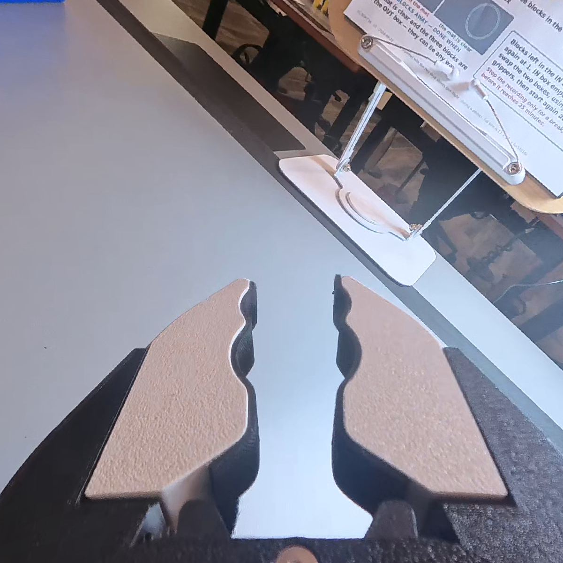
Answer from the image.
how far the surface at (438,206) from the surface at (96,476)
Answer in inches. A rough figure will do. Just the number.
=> 89
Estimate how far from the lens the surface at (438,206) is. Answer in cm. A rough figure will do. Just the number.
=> 209
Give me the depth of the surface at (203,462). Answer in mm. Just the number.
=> 66
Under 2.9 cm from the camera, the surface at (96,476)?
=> No
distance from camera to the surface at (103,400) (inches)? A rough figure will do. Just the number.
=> 3
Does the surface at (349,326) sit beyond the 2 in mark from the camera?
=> Yes
